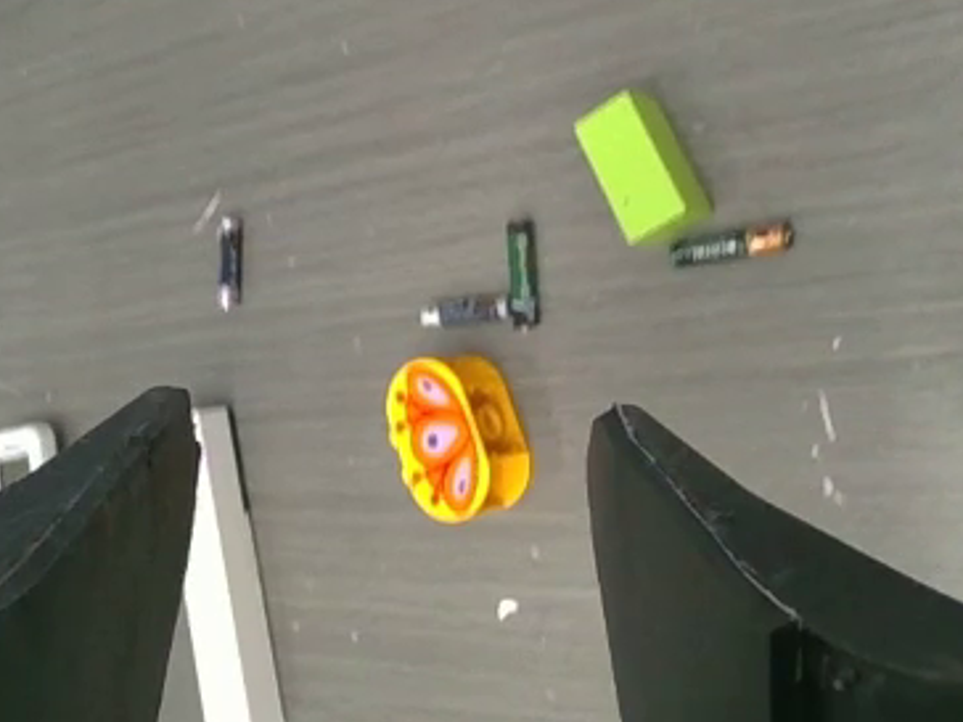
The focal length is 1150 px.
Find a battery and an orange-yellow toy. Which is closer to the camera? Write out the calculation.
Battery: pixel (760, 239), depth ≈ 40.3 cm
Orange-yellow toy: pixel (451, 411), depth ≈ 44.5 cm
Compare the depths: 40.3 < 44.5
Closer to the camera: battery
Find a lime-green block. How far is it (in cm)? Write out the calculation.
Position in the image: (628, 144)
Opposite edges: (608, 102), (673, 232)
Span in the image = √((673 − 608)² + (232 − 102)²) = 145 px
Physical span ≈ 5.4 cm
Distance = focal length × physical span ÷ span in the image = 1150 × 5.4 ÷ 145 = 42.8 cm
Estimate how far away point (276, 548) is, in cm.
54.1
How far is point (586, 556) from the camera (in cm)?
44.6
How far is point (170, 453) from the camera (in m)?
0.129
